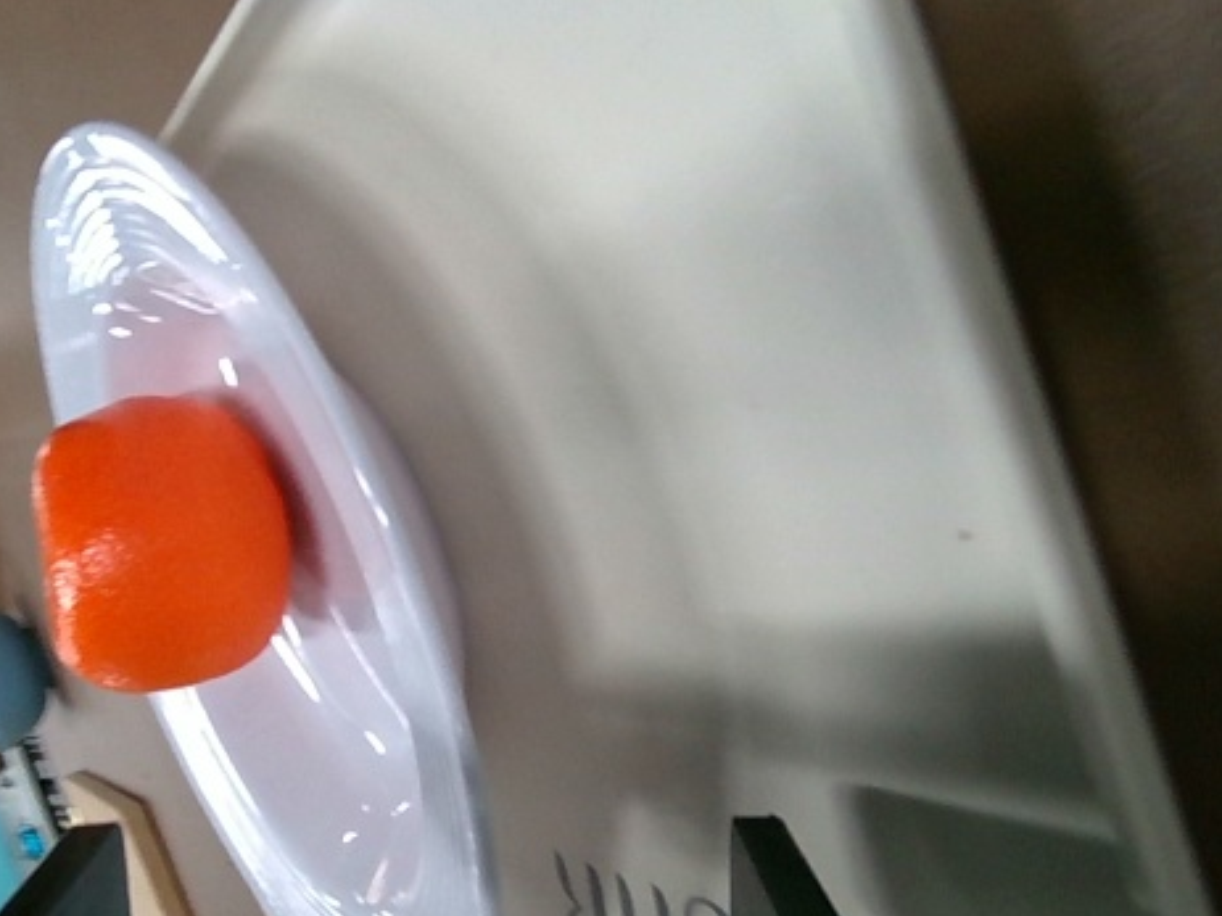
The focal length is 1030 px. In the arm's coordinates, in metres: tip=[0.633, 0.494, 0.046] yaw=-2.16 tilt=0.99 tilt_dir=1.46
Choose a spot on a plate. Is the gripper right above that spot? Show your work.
Plate: at (325, 758)
Spot straight below the gripper: (620, 721)
Offset right in the picture: about -0.104 m
Offset up in the picture: about -0.086 m
Picture right, in the arm's axes = (cos(yaw), sin(yaw)) = (cos(-2.16), sin(-2.16)) = (-0.556, -0.831)
Picture up, in the arm's axes = (-sin(yaw), cos(yaw)) = (0.831, -0.556)
Move = offset right * picture right + offset up * picture up = -0.104 * (-0.556, -0.831) + (-0.086) * (0.831, -0.556) = (-0.014, 0.134) m
New position = tip + move = (0.633, 0.494) + (-0.014, 0.134) = (0.619, 0.628) m
Length of the move = sqrt((-0.014)^2 + 0.134^2) = 0.135 m
Lined up (within 0.02 m)? 0.135 >= 0.02, so no
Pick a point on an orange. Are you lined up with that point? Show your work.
Orange: at (162, 510)
Spot straight below the gripper: (620, 721)
Offset right in the picture: about -0.112 m
Offset up in the picture: about 0.005 m
Picture right, in the arm's axes = (cos(yaw), sin(yaw)) = (cos(-2.16), sin(-2.16)) = (-0.556, -0.831)
Picture up, in the arm's axes = (-sin(yaw), cos(yaw)) = (0.831, -0.556)
Move = offset right * picture right + offset up * picture up = -0.112 * (-0.556, -0.831) + 0.005 * (0.831, -0.556) = (0.066, 0.090) m
New position = tip + move = (0.633, 0.494) + (0.066, 0.090) = (0.699, 0.584) m
Length of the move = sqrt(0.066^2 + 0.090^2) = 0.112 m
Lined up (within 0.02 m)? 0.112 >= 0.02, so no
